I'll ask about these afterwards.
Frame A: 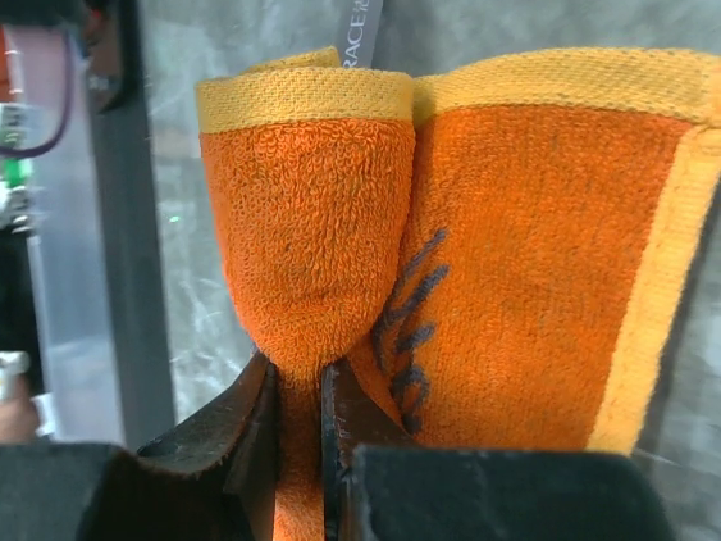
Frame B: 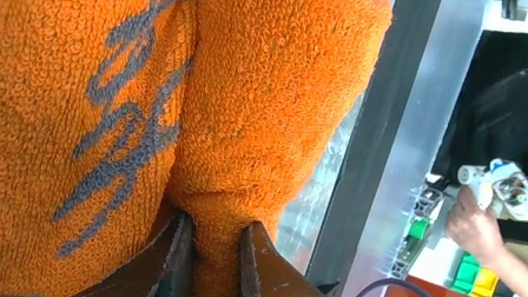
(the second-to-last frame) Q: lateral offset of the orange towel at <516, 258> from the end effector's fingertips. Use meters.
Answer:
right: 0.046 metres
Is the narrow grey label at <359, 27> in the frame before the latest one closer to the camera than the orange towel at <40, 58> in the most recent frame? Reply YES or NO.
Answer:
NO
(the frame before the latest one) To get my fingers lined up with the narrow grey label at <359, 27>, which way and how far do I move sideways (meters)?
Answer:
right: 0.016 metres
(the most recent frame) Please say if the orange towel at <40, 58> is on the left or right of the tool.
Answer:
left
